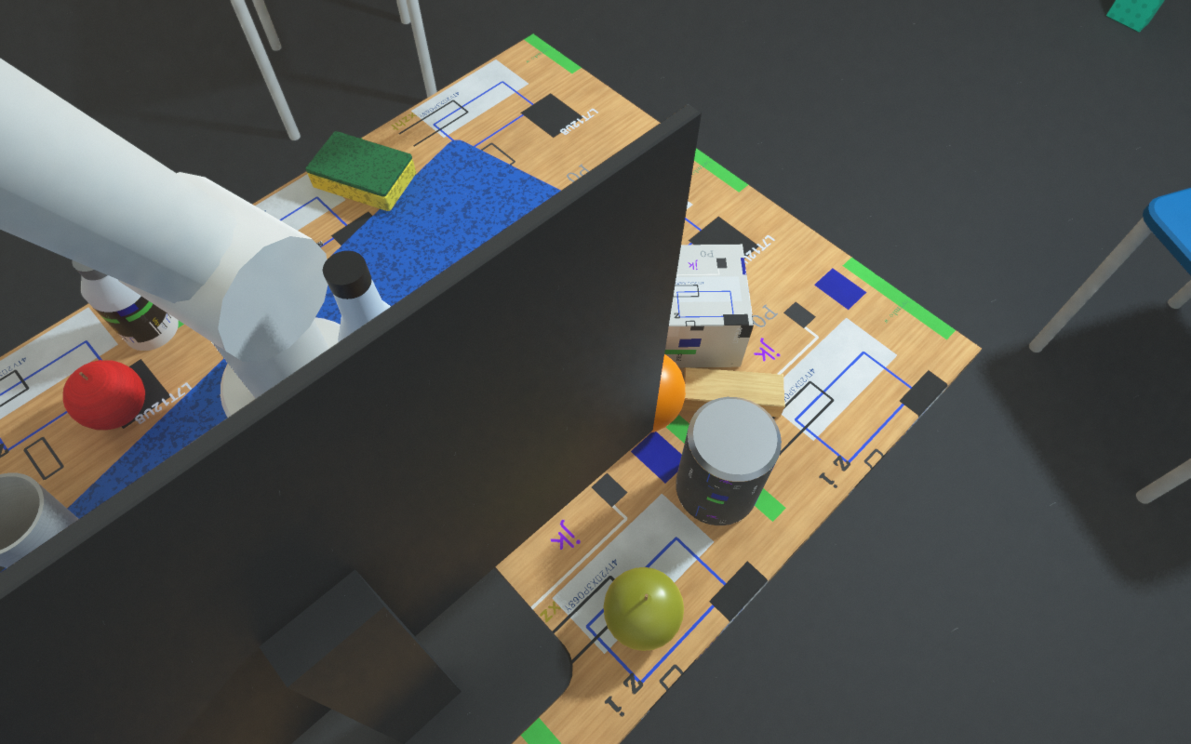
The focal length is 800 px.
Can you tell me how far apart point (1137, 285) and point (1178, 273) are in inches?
4.60

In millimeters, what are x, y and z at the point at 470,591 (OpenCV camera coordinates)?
(-104, 182, 664)

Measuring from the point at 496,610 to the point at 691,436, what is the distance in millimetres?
216

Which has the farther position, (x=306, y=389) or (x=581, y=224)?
(x=581, y=224)

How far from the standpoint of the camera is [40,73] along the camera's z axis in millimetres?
2247

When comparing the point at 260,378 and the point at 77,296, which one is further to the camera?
the point at 77,296

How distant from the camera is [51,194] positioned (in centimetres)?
41.6

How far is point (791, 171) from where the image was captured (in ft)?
6.80

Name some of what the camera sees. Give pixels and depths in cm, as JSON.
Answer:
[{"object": "can", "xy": [727, 459], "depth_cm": 61.6}, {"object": "monitor", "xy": [374, 498], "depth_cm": 36.8}]

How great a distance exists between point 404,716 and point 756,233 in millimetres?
591

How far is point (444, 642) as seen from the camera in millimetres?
643

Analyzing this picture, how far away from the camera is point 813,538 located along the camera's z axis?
5.180ft

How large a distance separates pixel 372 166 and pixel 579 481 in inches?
19.34

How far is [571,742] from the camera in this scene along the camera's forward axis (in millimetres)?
616

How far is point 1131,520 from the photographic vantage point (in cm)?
160.2

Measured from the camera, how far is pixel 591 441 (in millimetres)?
532

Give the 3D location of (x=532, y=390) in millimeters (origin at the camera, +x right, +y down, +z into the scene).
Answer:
(-33, 9, 412)

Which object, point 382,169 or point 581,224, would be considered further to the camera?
point 382,169
